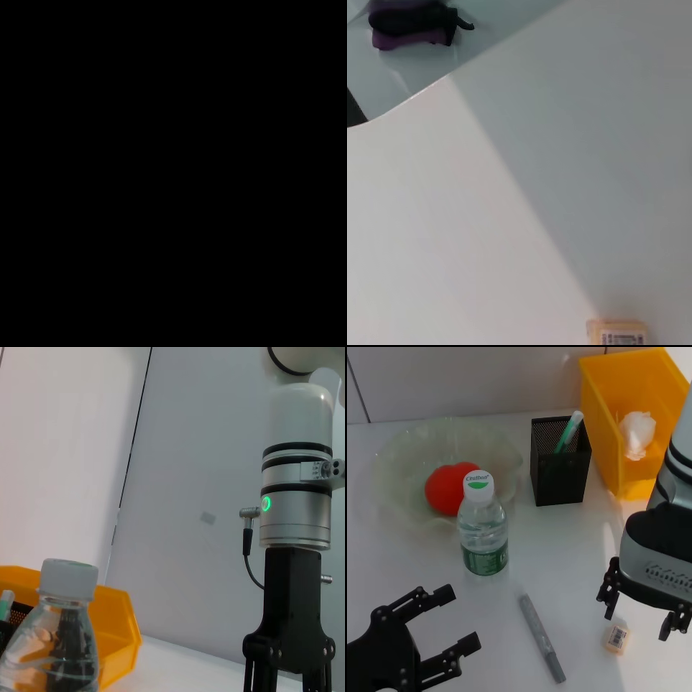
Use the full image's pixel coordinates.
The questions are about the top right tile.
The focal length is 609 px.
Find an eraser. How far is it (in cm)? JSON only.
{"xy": [616, 335], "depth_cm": 23.4}
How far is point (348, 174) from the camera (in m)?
0.262
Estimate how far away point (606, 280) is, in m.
0.252
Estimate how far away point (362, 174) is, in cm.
26.2
